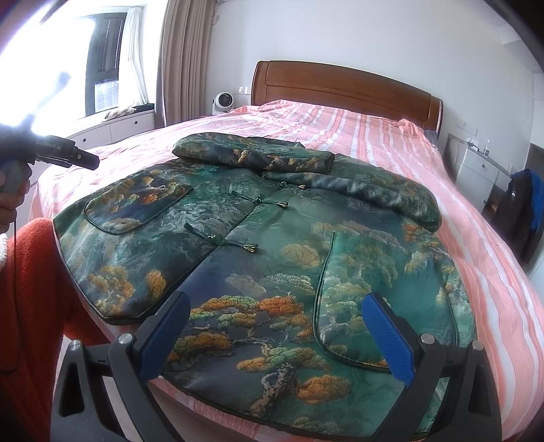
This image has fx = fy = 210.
Which is at less depth: the surface at (370, 365) or the surface at (321, 254)?
Answer: The surface at (370, 365)
Can you estimate how far the surface at (327, 351) is from the surface at (341, 121)? Round it.
Answer: 64 in
depth of the surface at (209, 89)
Round it.
Answer: 85 in
Checking: how far is the surface at (341, 121) from my camera right now? Round it.
Answer: 54 in
What is the distance between the camera and the surface at (327, 351)? Round it.
Answer: 5 in
depth from camera for the surface at (403, 197)
Round it.
Answer: 11 in
